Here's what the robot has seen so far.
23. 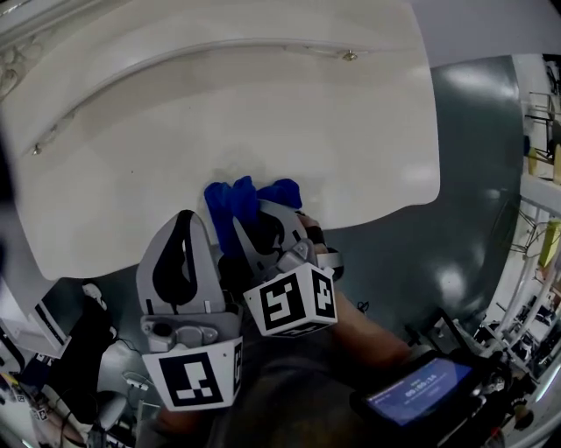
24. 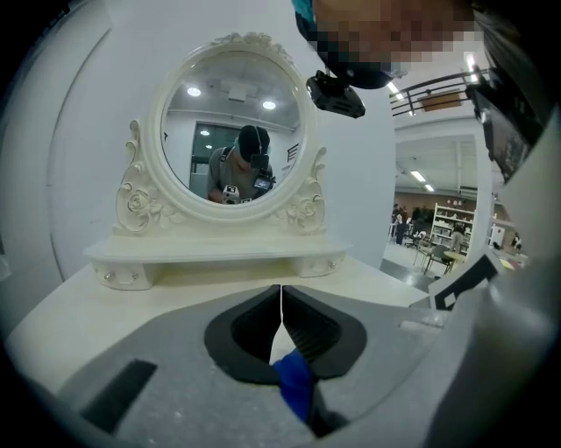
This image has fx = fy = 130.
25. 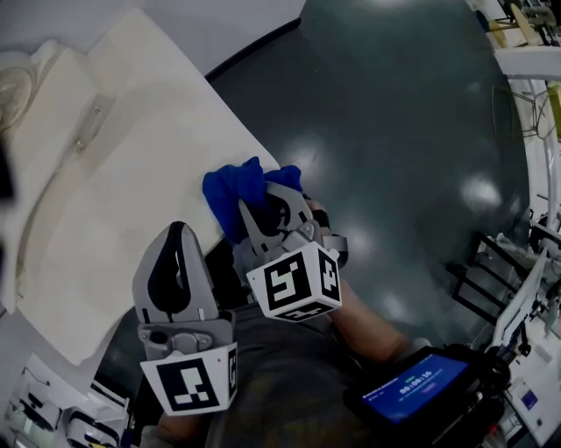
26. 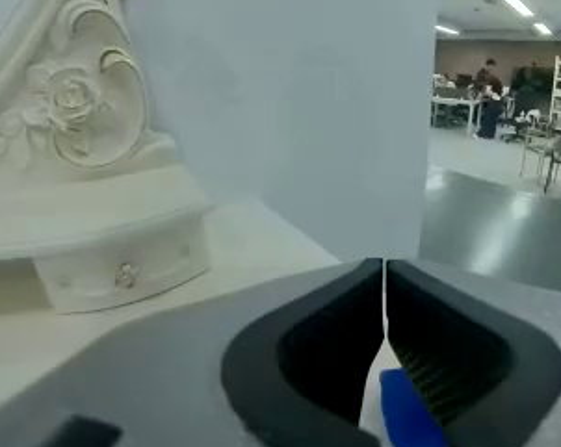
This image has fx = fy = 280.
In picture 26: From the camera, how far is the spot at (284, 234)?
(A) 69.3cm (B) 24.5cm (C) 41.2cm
C

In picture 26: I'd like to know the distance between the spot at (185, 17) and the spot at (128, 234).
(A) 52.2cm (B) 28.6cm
B

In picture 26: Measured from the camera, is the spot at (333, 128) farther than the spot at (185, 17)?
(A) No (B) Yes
B

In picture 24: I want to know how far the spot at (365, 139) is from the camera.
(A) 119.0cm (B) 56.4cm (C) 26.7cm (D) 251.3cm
B

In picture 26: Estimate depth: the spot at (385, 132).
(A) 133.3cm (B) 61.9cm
B

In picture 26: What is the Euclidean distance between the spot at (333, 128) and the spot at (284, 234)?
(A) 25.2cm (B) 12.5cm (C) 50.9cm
A

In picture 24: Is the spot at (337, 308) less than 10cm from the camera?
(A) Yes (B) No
A

